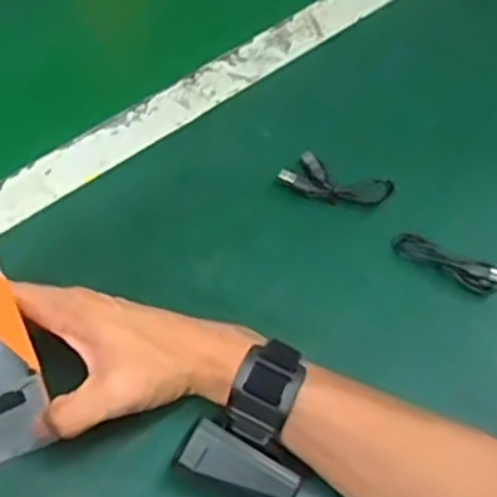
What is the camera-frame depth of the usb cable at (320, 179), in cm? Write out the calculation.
Opposite edges: (282, 168), (380, 203)
Physical size across the line of sight: about 7.6 cm
Apparent size = sqrt((380 - 282)^2 + (203 - 168)^2) = 104 px
Focal length: about 770 px
Depth = focal length * physical size / apparent size = 770 * 7.6 / 104 = 56.3 cm
